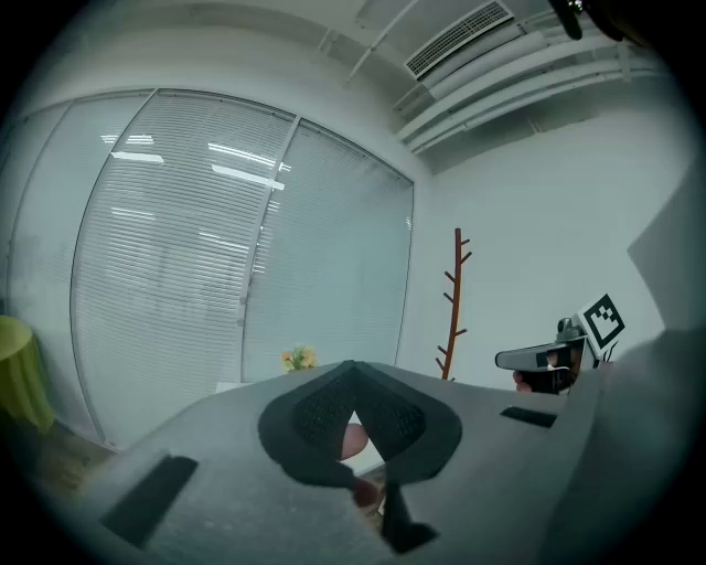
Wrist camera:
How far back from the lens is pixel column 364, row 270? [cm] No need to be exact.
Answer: Pixel column 364, row 270 sits about 110 centimeters away.
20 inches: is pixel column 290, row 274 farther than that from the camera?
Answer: Yes
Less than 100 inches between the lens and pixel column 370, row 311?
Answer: Yes
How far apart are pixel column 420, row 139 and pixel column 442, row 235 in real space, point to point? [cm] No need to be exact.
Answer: Approximately 93 centimeters.
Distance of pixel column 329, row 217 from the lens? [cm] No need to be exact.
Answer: It's roughly 96 centimeters from the lens.
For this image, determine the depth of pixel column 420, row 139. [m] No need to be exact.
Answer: About 1.21 meters.
